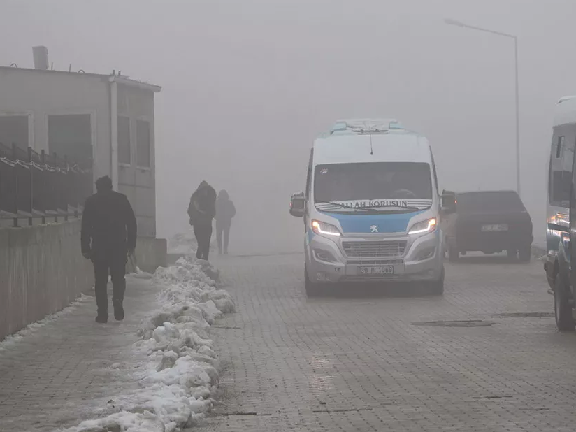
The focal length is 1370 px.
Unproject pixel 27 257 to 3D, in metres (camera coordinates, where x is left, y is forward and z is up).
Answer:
(2.97, 15.74, -0.48)

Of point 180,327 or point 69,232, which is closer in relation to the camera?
point 180,327

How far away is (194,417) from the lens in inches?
362

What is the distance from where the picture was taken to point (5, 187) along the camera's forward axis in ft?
52.1

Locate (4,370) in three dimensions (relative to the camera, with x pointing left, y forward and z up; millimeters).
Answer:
(2458, 11954, -1337)

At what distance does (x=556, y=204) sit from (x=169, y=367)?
6754 millimetres

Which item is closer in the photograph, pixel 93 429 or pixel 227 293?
pixel 93 429

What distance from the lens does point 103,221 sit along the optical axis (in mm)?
16865

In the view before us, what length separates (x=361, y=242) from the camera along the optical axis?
22.1 metres

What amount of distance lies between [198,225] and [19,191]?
14.9 m

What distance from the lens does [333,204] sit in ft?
74.0

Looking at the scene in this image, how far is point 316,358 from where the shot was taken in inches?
514

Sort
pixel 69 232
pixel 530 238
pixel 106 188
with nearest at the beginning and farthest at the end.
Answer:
pixel 106 188, pixel 69 232, pixel 530 238

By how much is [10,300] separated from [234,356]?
2611mm

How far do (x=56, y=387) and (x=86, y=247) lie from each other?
6.22 m

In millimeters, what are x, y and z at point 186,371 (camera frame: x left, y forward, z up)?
(795, 10814, -1225)

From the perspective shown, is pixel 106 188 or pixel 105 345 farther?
pixel 106 188

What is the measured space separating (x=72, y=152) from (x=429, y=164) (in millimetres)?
8446

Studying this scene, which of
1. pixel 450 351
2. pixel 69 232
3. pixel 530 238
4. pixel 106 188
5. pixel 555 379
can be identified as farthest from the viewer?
pixel 530 238

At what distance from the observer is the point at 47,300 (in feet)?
56.4

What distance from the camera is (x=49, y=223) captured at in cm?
1871

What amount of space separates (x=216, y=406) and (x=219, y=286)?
1501 centimetres

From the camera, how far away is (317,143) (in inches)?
932
